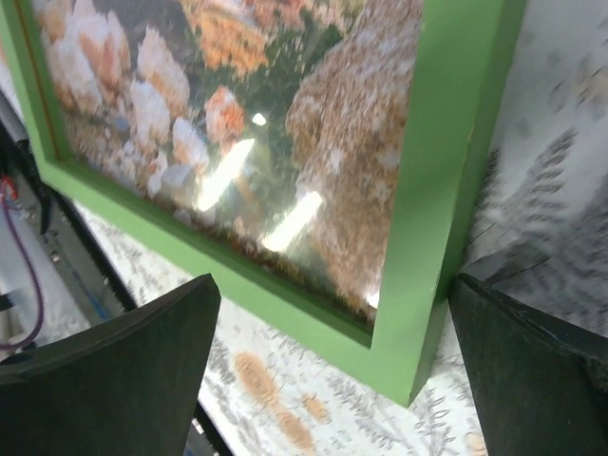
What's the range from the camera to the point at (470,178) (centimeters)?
It's roughly 12.0 centimeters from the lens.
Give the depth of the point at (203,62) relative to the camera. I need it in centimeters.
The camera is 19.2 centimeters from the point at (203,62).
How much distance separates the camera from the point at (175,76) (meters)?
0.211 meters.
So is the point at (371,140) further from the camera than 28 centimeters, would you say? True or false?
False.
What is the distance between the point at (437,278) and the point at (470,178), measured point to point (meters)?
Straight line: 0.035 meters.
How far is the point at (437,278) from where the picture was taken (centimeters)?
Roughly 13.2 centimeters from the viewpoint.
